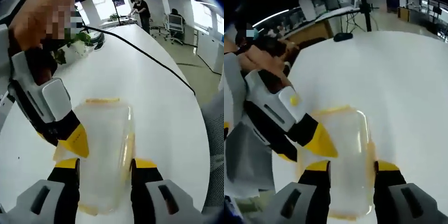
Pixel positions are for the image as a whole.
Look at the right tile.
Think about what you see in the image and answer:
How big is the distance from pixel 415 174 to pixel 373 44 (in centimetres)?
46.7

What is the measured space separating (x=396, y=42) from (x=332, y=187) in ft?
1.865

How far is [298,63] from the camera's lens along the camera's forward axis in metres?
0.420

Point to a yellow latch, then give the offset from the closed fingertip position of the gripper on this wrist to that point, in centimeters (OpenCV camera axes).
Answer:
(371, 157), offset (3.8, 3.1, 5.1)

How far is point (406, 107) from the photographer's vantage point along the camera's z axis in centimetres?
18.8

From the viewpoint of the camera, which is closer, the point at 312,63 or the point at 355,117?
the point at 355,117

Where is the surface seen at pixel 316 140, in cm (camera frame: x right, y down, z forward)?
(-1.9, 2.5, 8.7)

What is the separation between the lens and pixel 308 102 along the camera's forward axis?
283mm

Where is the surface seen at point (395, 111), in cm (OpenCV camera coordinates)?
(13.3, -0.1, 19.3)

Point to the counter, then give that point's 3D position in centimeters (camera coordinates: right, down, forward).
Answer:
[419,93], at (21.6, -5.2, 18.7)

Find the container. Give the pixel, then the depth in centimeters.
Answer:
[347, 158], 18.7 centimeters

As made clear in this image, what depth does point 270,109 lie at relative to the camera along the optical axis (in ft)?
0.231

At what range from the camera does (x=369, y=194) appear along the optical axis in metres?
0.140

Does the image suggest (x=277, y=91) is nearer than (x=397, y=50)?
Yes

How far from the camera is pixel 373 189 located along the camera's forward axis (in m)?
0.143

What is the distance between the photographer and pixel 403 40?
0.301 m

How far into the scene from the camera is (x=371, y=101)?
8.77 inches

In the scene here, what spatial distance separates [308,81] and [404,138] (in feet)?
1.076

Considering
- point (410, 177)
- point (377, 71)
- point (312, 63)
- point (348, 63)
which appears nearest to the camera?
point (410, 177)

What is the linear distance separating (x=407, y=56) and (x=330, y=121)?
13.83 inches
